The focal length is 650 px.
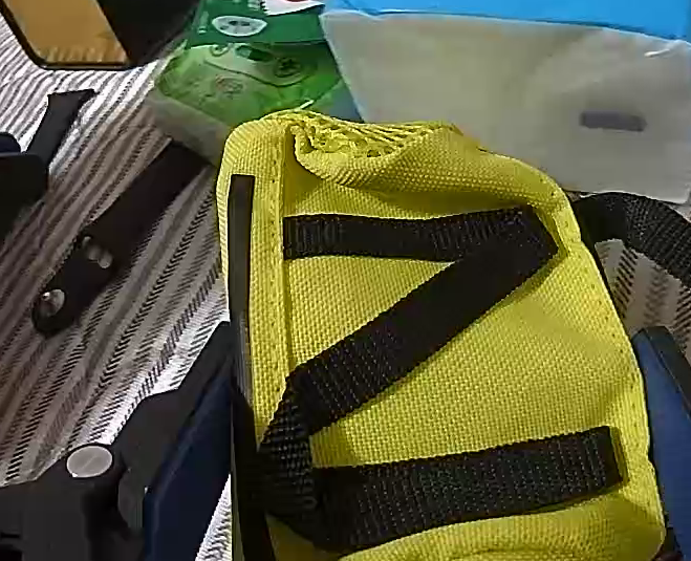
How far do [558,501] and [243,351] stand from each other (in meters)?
0.057

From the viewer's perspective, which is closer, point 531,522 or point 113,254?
point 531,522

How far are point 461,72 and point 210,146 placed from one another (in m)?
0.092

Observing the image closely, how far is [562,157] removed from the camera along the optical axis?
15.3 centimetres

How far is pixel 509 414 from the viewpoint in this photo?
104 millimetres

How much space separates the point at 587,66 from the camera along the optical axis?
0.124 metres

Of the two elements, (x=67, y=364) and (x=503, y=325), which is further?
(x=67, y=364)

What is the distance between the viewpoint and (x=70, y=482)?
0.078 m

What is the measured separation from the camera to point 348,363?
108 mm

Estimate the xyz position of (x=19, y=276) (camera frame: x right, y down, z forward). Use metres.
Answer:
(-0.119, 0.003, 0.215)

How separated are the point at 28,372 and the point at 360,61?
0.141 meters

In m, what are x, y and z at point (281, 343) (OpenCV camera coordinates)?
(-0.011, 0.011, 0.109)

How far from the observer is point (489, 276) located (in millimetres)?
115

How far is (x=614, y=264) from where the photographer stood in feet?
0.495

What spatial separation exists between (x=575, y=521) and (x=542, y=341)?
0.033m

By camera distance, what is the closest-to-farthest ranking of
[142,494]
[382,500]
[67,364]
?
1. [142,494]
2. [382,500]
3. [67,364]

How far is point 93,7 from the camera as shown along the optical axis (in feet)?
0.779

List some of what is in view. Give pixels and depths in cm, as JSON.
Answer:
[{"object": "yellow pouch", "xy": [440, 397], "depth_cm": 10.6}]
